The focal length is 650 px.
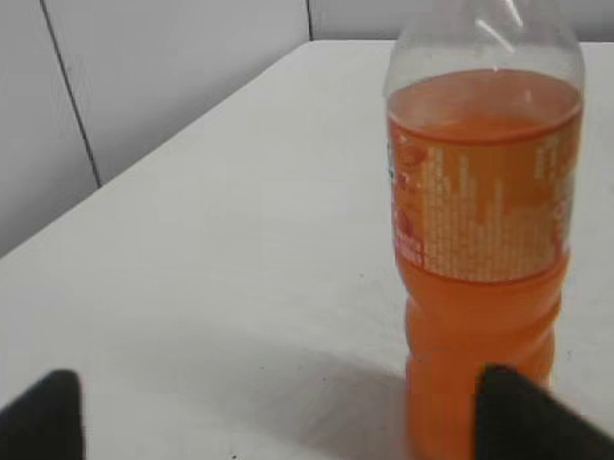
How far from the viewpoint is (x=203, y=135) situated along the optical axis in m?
0.600

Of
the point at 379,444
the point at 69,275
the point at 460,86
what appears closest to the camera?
the point at 460,86

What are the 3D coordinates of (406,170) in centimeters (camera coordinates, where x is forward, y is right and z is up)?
(20.7, 3.1, 1.9)

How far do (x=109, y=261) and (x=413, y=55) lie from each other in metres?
0.294

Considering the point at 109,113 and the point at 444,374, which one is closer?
the point at 444,374

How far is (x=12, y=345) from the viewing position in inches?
14.52

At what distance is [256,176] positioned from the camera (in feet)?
1.714

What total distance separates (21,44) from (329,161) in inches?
10.06

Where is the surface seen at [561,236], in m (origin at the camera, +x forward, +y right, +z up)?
(0.215, 0.081, -0.002)

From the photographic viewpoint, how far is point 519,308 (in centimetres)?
22.1

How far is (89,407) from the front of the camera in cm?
32.1

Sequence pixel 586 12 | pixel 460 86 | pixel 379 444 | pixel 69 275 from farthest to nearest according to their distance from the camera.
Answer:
pixel 586 12 → pixel 69 275 → pixel 379 444 → pixel 460 86

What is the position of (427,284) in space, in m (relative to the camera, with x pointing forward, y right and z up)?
(0.224, 0.041, -0.018)

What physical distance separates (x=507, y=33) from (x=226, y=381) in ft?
0.700

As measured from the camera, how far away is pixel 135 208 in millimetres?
489

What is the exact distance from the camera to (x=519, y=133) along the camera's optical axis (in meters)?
0.188

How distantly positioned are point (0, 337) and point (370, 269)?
0.731ft

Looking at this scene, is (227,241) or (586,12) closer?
(227,241)

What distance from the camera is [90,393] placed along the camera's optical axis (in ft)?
1.082

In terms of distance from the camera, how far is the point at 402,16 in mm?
803

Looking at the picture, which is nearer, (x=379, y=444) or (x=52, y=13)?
(x=379, y=444)

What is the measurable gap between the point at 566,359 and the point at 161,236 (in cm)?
26.6

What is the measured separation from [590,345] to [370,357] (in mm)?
105
